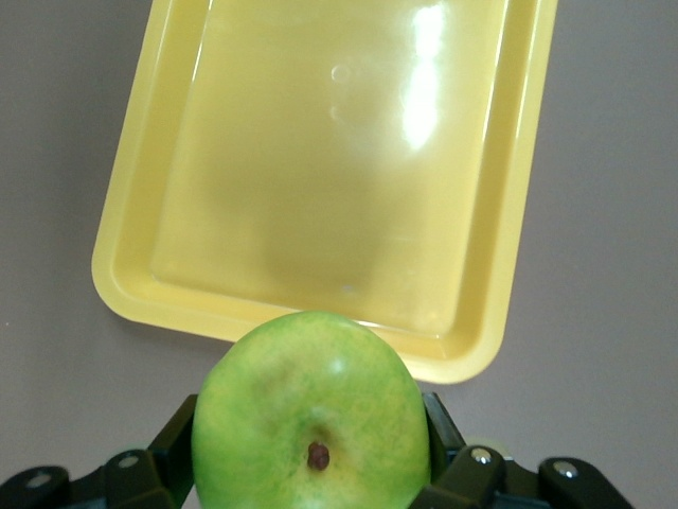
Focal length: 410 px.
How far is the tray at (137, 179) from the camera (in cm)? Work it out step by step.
Actual span ≈ 25.9 cm
Edges: (123, 128), (525, 196)
Span in pixels = √((525 - 123)² + (196 - 128)²) = 408 px
Depth = focal length · actual span / span in pixels = 410 · 25.9 / 408 = 26.0 cm
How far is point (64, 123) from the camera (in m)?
0.299
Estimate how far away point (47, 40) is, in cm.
30.5
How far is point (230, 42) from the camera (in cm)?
29.4
